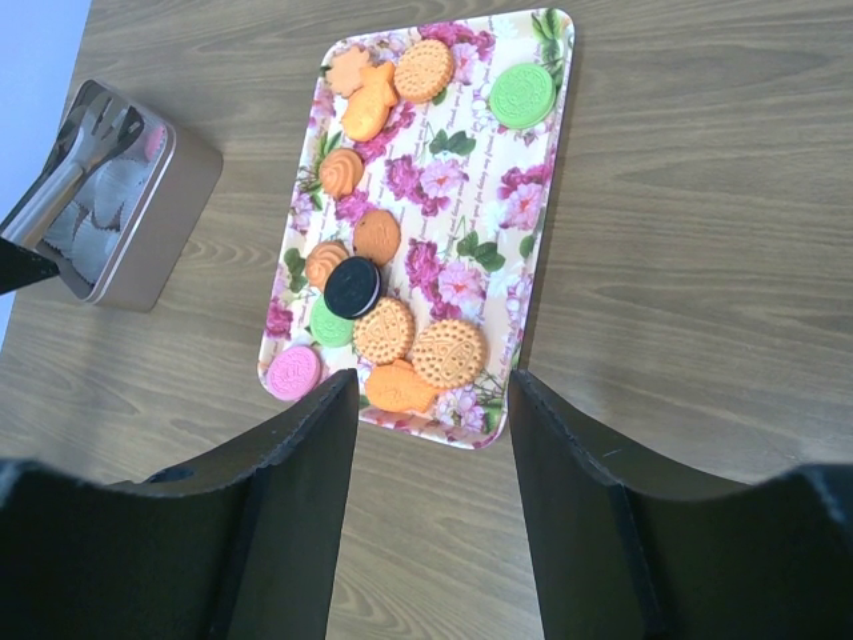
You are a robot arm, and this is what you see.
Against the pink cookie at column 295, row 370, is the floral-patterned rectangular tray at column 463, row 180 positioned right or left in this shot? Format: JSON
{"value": "right"}
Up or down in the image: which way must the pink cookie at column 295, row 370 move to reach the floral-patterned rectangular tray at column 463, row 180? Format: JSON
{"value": "up"}
